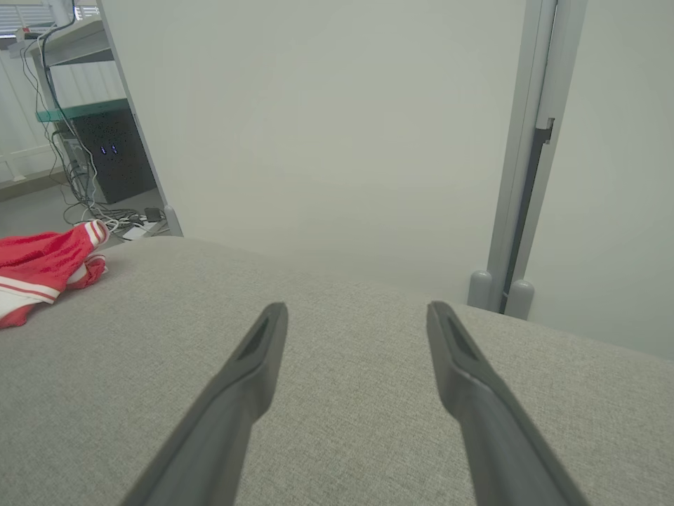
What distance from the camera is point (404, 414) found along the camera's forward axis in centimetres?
22.4

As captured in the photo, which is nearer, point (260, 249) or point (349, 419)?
point (349, 419)

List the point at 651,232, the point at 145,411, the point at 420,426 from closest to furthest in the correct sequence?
the point at 420,426 → the point at 145,411 → the point at 651,232

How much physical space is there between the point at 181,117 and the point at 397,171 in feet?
1.975

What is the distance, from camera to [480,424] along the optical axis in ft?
0.219

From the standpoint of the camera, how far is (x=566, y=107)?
0.468 metres

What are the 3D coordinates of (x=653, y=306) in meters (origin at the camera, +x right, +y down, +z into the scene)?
(0.487, 0.080, 0.494)

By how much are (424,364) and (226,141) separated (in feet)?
2.533

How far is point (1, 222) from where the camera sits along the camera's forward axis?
213.7cm

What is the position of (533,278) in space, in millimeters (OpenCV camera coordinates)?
(346, 45, 588)

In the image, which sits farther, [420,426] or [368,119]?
[368,119]

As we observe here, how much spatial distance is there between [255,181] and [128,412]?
0.694m

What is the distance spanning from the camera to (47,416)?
0.250 metres

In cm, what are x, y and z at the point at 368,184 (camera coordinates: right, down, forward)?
(6.2, -13.6, 70.1)

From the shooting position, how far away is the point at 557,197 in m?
0.518

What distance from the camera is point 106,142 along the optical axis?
1.898m

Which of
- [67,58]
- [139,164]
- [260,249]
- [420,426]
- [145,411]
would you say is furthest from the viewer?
[139,164]

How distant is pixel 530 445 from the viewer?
2.32 inches

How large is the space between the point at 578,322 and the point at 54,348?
0.730m

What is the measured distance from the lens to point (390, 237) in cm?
72.5

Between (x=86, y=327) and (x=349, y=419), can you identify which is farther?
(x=86, y=327)

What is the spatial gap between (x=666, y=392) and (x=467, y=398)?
0.276 metres

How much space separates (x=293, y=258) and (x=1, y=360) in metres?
0.631
